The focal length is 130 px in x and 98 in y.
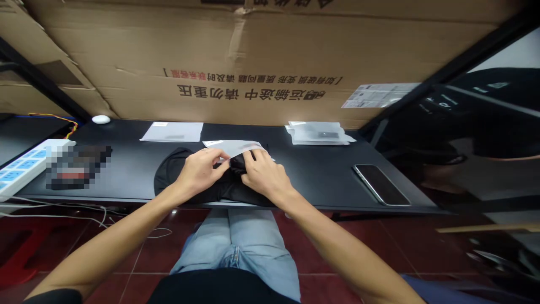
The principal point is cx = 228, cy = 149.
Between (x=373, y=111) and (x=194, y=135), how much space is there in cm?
68.9

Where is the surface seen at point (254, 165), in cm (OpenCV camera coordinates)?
(5.6, 4.6, 29.3)

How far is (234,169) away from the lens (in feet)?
1.047

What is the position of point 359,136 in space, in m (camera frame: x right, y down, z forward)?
(0.563, -0.073, 0.582)

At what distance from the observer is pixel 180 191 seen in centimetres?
25.0

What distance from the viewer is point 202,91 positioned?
414 millimetres

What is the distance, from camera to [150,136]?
18.41 inches

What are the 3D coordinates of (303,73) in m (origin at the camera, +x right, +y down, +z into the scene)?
(0.209, -0.278, 0.377)

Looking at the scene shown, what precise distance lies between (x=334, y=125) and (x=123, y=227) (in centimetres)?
73.0

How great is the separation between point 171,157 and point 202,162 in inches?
7.71

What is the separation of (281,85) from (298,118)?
0.712 ft

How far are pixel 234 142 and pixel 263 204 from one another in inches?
8.67

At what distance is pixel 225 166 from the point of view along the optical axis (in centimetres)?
30.1

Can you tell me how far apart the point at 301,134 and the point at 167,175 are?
18.37 inches

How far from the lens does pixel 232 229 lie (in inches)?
15.82

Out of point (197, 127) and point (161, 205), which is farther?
point (197, 127)

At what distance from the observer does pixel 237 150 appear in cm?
33.6

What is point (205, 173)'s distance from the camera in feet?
0.836

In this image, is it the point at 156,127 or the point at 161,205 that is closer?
the point at 161,205

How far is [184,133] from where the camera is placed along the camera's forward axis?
491mm
